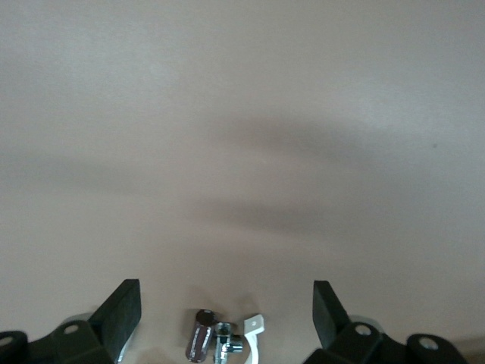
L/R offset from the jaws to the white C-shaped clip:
Right by 2 cm
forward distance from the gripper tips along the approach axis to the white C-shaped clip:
21 cm
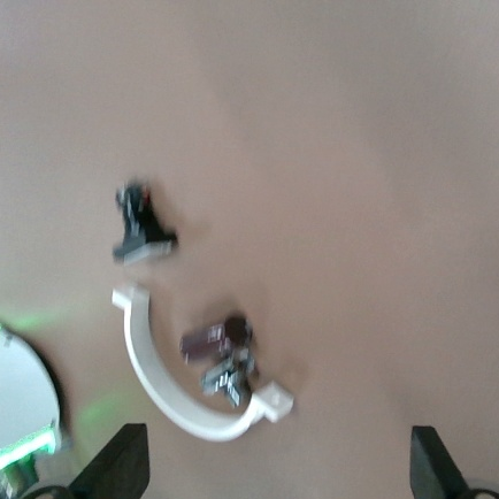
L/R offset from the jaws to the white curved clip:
Left by 2 cm
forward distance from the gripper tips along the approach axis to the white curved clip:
18 cm
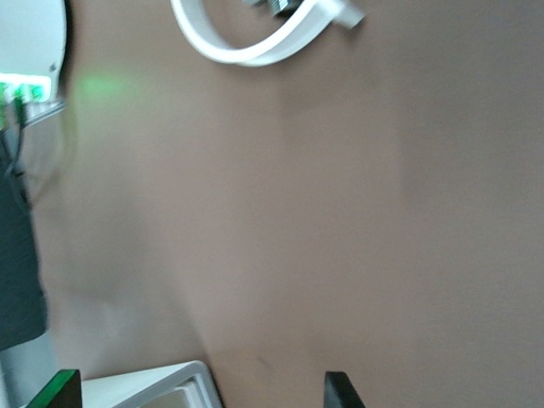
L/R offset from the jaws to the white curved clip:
Right by 6 cm
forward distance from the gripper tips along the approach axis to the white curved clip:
9 cm
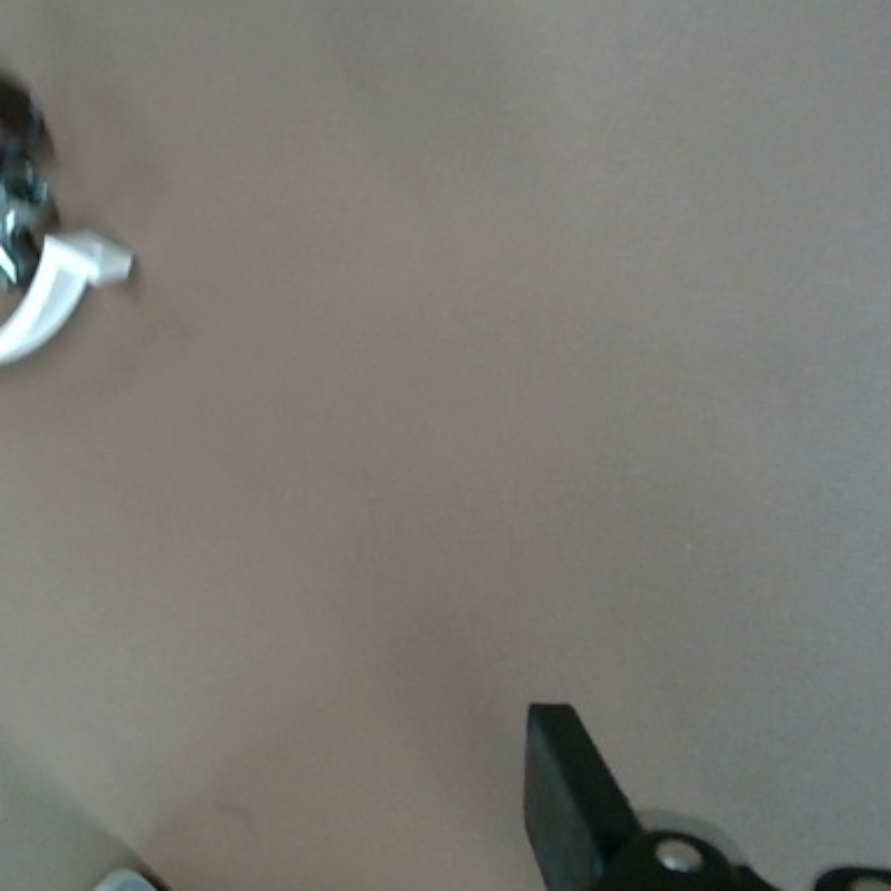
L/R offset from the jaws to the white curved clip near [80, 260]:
Left by 8 cm
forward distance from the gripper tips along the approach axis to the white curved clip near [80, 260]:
19 cm
